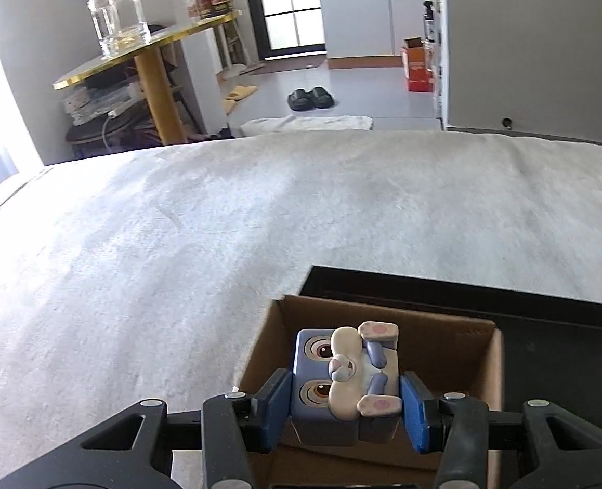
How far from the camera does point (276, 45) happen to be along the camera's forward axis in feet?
9.72

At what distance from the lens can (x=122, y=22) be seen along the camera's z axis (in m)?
0.70

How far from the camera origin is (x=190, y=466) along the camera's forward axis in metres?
0.27

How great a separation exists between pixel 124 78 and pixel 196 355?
1417 mm

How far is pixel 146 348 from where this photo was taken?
37.6 cm

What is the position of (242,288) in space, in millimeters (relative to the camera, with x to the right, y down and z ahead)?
(-64, 46, 416)

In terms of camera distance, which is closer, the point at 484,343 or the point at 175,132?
the point at 484,343

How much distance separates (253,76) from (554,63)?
2.15m

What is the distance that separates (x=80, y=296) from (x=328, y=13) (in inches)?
97.28

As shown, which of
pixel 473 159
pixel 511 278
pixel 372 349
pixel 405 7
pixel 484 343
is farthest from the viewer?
pixel 405 7

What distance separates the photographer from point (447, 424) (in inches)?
3.20

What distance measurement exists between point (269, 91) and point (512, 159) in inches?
81.95

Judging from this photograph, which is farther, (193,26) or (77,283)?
(193,26)

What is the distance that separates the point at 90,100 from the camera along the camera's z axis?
4.518 feet

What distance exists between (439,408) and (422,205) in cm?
42.6

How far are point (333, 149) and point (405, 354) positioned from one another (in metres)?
0.46

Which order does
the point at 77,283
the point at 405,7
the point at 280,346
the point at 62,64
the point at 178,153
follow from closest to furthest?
the point at 280,346
the point at 77,283
the point at 178,153
the point at 62,64
the point at 405,7

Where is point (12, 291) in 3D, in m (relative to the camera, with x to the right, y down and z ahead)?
(-0.503, 0.064, 0.530)

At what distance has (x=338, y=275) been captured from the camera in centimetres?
35.9

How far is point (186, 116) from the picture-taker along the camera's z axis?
1.64 meters

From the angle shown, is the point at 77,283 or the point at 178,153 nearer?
the point at 77,283

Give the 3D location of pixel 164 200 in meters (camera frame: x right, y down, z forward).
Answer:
(-0.230, -0.076, 0.621)

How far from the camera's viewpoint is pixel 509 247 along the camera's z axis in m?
0.40
